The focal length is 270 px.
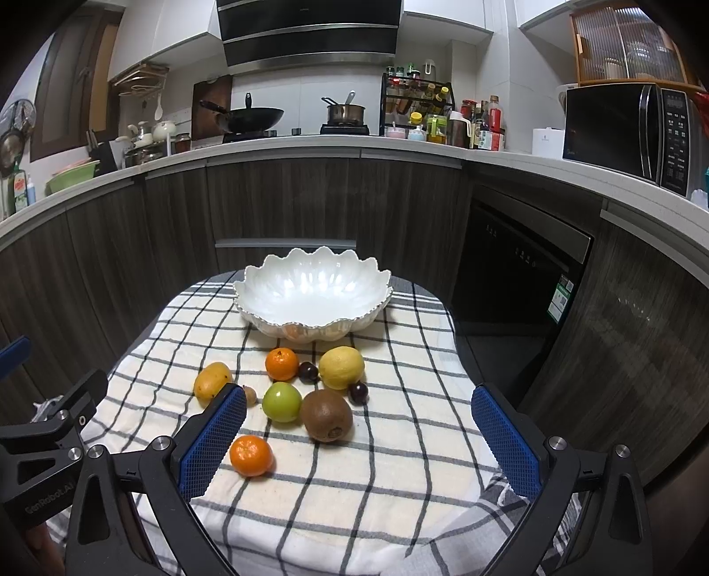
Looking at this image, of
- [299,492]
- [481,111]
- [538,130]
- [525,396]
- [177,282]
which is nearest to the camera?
[299,492]

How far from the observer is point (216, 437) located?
0.077 m

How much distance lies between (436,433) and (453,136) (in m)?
1.199

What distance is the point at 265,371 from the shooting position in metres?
0.377

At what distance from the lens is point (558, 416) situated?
382mm

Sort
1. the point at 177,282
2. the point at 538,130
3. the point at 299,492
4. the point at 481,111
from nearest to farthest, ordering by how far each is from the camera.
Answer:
the point at 299,492 → the point at 538,130 → the point at 481,111 → the point at 177,282

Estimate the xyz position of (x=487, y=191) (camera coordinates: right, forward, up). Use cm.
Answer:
(39.6, 71.9, 34.7)

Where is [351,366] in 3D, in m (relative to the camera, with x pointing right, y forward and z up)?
(-0.009, 0.337, -0.077)

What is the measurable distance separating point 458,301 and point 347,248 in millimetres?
473

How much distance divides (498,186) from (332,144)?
21.34 inches

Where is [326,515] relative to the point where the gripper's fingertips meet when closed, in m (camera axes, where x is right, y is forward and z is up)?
(-0.032, 0.076, -0.168)

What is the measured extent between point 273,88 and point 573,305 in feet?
5.337

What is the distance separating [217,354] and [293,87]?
4.728 feet

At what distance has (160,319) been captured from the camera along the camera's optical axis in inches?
17.92

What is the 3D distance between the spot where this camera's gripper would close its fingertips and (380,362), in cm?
28.1

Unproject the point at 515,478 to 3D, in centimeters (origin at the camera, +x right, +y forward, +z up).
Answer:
(5.0, 6.4, -5.5)

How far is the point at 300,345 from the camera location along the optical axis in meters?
0.429

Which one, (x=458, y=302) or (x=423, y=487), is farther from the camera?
(x=458, y=302)

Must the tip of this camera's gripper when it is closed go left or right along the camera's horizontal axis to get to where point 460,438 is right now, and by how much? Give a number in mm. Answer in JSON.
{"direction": "right", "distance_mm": 122}

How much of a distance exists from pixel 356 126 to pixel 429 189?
42.8 cm

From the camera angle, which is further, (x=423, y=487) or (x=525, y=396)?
(x=525, y=396)

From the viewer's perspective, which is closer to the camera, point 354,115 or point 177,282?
point 354,115

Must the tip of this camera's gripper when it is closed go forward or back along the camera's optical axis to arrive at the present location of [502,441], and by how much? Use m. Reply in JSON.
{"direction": "back", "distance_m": 0.054}

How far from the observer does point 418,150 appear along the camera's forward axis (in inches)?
31.35

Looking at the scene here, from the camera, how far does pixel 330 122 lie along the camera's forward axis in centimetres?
97.4

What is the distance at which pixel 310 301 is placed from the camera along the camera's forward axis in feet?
1.771

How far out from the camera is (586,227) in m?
0.327
